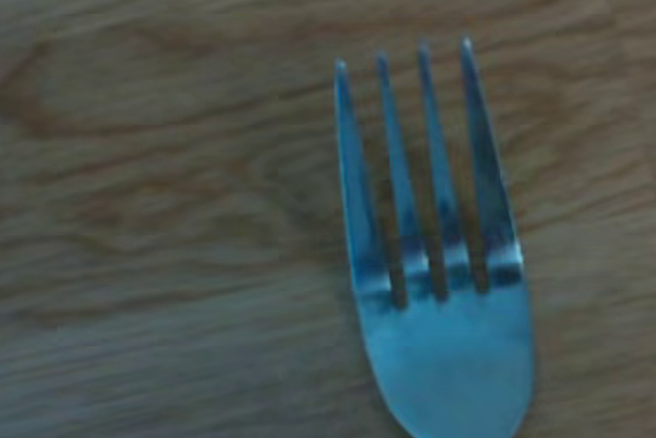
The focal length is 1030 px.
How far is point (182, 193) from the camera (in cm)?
16.9
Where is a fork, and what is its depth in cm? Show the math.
Location: (440, 352)
Edge pixels: (391, 409), (533, 381)
Apparent size = √((533 - 391)² + (409 - 381)²) = 145 px
Physical size ≈ 2.3 cm
Distance from the camera = focal length × physical size / apparent size = 1030 × 2.3 / 145 = 16.3 cm
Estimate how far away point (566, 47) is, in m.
0.174
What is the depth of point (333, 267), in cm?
16.7
